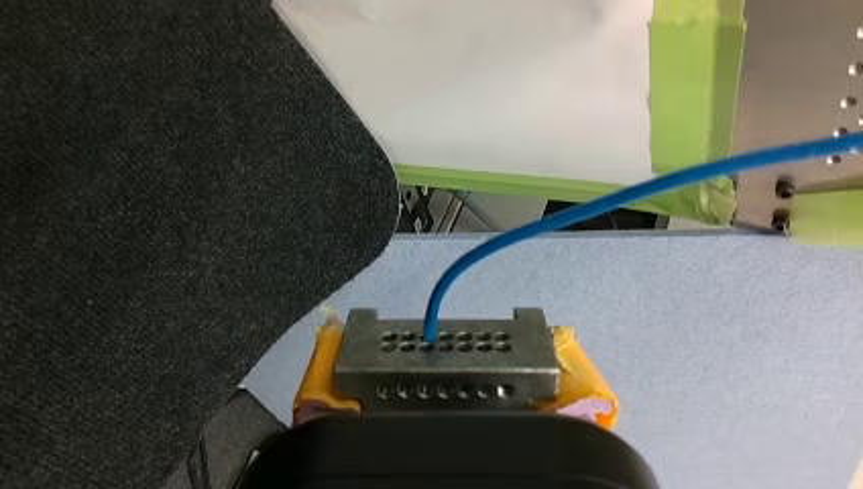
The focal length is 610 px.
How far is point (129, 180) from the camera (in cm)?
38.6
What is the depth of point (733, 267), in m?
0.41
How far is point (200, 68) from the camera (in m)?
0.41
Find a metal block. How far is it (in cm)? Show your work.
Location: (487, 371)
Edges: (336, 360), (554, 360)
Apparent span = 554 - 336 = 218 px
Actual span ≈ 4.0 cm
Distance = focal length · actual span / apparent span = 610 · 4.0 / 218 = 11.2 cm
